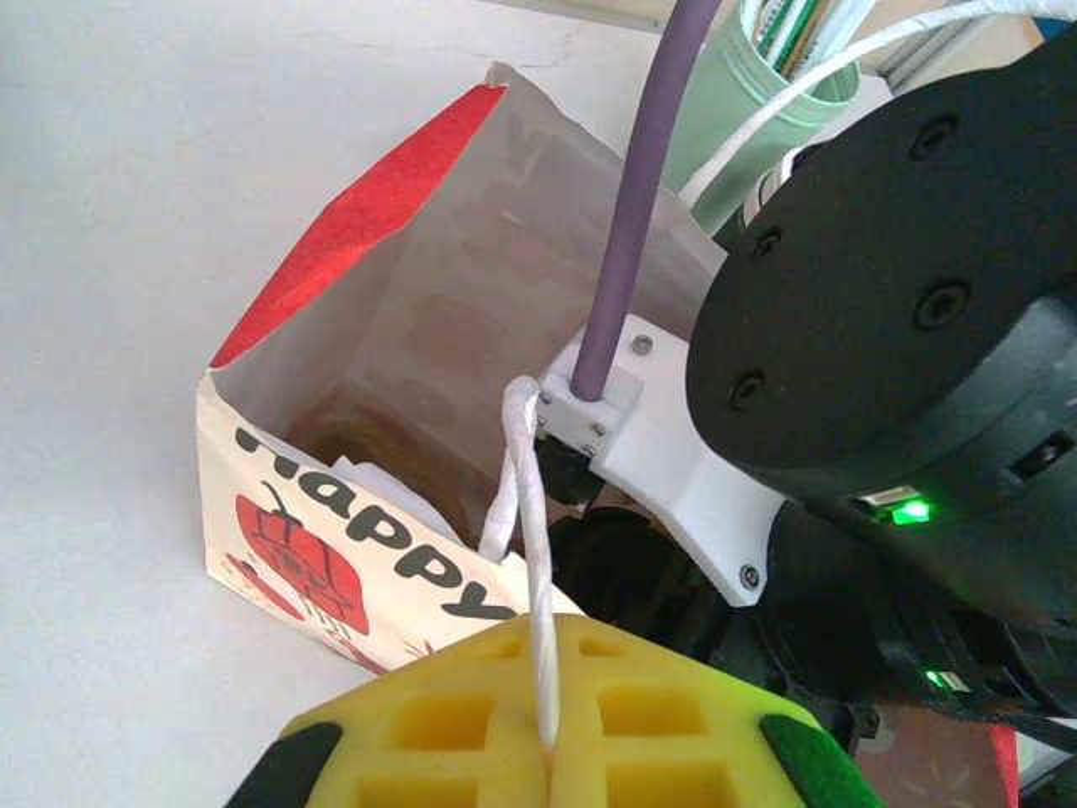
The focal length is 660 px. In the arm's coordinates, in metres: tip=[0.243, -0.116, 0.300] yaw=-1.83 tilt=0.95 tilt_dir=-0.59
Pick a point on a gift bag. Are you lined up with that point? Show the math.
Gift bag: pixel (394, 419)
Going straight down, the gripper lands at: (320, 690)
Error right in the picture ≈ 0.016 m
Error up in the picture ≈ 0.127 m
Picture right, in the arm's axes = (cos(yaw), sin(yaw)) = (cos(-1.83), sin(-1.83)) = (-0.256, -0.967)
Picture up, in the arm's axes = (-sin(yaw), cos(yaw)) = (0.967, -0.256)
Move = error right × picture right + error up × picture up = 0.016 × (-0.256, -0.967) + 0.127 × (0.967, -0.256) = (0.119, -0.048) m
New position = tip + move = (0.243, -0.116) + (0.119, -0.048) = (0.362, -0.164) m
Distance to move = √(0.119² + (-0.048)²) = 0.128 m
Lined up (within 0.02 m)? 0.128 ≥ 0.02, so no
